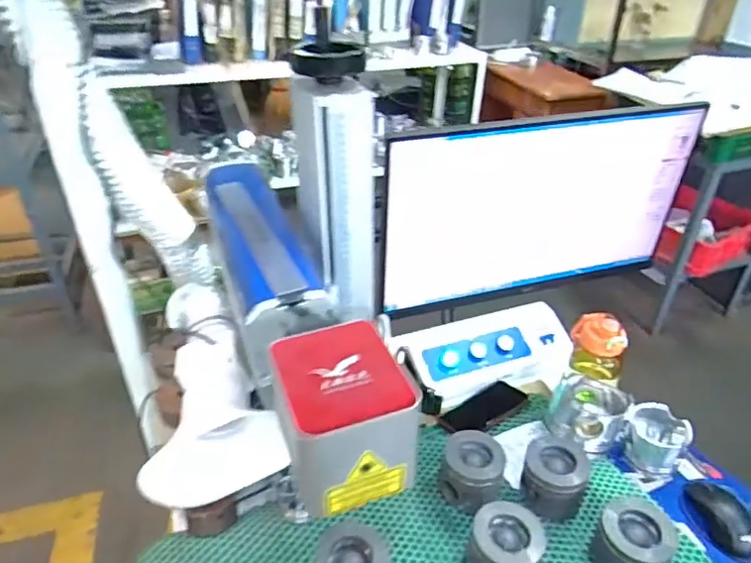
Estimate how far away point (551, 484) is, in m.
0.750
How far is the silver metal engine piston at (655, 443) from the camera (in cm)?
90.6
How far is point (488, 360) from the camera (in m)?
1.046
